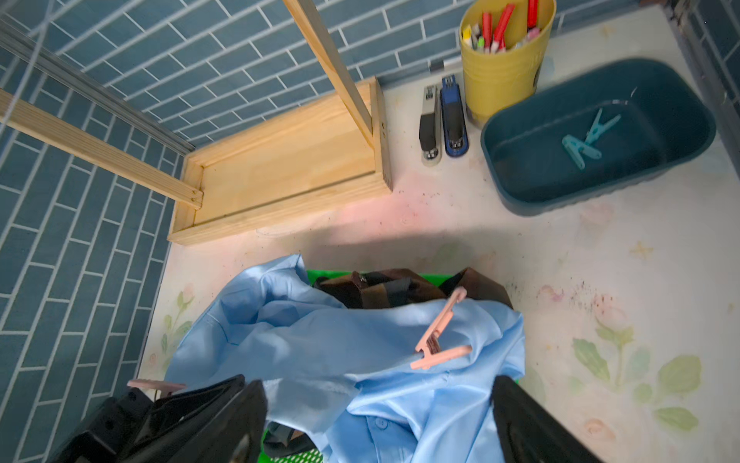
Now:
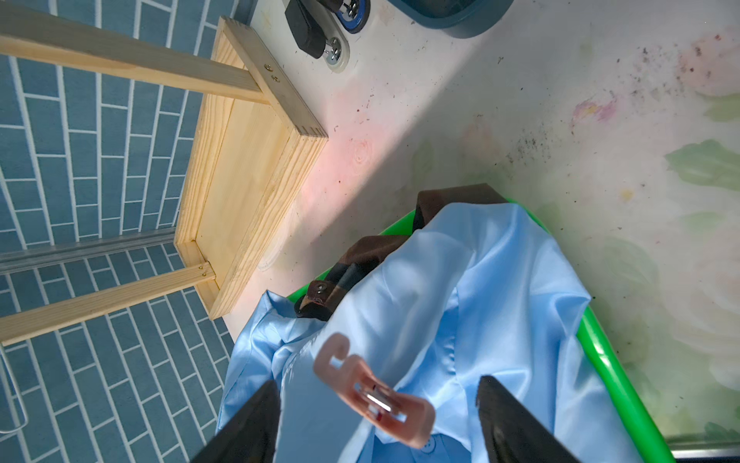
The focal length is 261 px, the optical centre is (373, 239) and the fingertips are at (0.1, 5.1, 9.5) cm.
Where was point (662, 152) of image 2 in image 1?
[572, 335]
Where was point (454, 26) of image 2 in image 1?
[509, 202]
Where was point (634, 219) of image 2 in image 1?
[546, 363]
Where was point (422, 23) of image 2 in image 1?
[496, 186]
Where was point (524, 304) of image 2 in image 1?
[501, 362]
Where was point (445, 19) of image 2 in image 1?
[508, 195]
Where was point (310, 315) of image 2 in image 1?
[333, 292]
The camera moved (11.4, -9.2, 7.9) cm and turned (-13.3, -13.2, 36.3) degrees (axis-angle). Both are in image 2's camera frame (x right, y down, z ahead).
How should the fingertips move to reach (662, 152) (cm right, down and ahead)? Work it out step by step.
Same point in image 1: (572, 335)
Lens distortion: small, but non-square pixels can throw off triangulation
Estimated depth ≈ 19.5 cm
Right of the camera ≈ 21.7 cm
Down from the camera ≈ -6.2 cm
Offset = (right, down, depth) - fingertips = (21.7, -6.2, 19.5) - (0.1, 5.1, 9.5) = (21.6, -11.3, 10.0) cm
Between the fingers? no
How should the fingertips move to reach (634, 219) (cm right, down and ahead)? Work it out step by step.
Same point in image 1: (546, 363)
Lens distortion: small, but non-square pixels can throw off triangulation
Estimated depth ≈ 21.1 cm
Right of the camera = (x - centre x) × depth / focal length = (634 - 373) × 21.1 / 261 = 21.1 cm
Down from the camera = (y - centre y) × depth / focal length = (219 - 239) × 21.1 / 261 = -1.6 cm
Offset = (right, down, depth) - fingertips = (21.1, -1.6, 21.1) - (0.1, 5.1, 9.5) = (21.0, -6.7, 11.6) cm
Between the fingers? no
